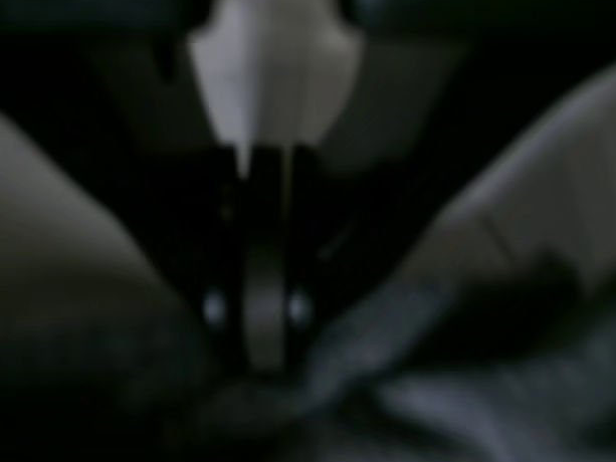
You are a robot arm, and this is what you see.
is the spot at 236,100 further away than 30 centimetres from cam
No.
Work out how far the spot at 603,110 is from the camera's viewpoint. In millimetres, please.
It's roughly 162 millimetres from the lens.
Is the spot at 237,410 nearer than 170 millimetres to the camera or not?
Yes.
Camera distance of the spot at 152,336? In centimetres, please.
Looks like 10.6 centimetres.
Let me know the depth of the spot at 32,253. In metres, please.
I'd estimate 0.103 metres.
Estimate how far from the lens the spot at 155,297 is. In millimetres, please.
The spot at 155,297 sits about 108 millimetres away.
